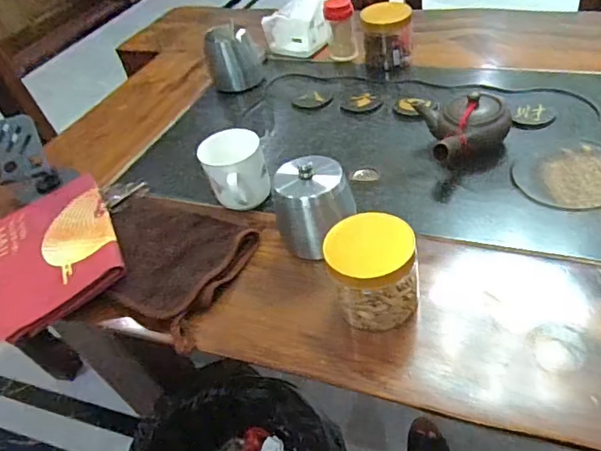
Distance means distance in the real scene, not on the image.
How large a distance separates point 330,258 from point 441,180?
0.251m

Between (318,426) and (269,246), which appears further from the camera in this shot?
(318,426)

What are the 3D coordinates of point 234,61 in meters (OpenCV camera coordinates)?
(-0.103, -0.266, 0.870)

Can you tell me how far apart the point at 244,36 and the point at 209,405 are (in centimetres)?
61.3

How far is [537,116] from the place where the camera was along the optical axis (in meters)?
0.669

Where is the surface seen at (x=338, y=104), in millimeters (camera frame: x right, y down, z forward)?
(64, -189, 806)

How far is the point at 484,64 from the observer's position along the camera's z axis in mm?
819

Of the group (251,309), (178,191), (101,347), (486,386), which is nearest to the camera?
(486,386)

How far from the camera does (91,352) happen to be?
0.997 meters

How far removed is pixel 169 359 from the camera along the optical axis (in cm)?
82.4

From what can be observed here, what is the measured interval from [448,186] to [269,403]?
47.9 centimetres

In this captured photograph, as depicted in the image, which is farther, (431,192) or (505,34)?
(505,34)

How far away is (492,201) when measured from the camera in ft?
1.867

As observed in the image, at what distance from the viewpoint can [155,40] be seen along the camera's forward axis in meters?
1.094

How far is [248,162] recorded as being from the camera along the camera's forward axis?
612mm

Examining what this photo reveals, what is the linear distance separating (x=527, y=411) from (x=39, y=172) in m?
0.675

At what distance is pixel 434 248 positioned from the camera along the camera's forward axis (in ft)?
1.761

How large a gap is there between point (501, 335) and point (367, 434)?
2.298 ft

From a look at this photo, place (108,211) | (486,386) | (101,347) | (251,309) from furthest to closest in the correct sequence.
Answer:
(101,347)
(108,211)
(251,309)
(486,386)

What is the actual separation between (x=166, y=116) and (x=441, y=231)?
521 mm

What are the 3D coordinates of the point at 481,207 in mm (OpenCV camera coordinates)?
(215, -21, 568)

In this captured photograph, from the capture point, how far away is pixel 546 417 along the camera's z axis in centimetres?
37.3

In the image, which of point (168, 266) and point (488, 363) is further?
point (168, 266)
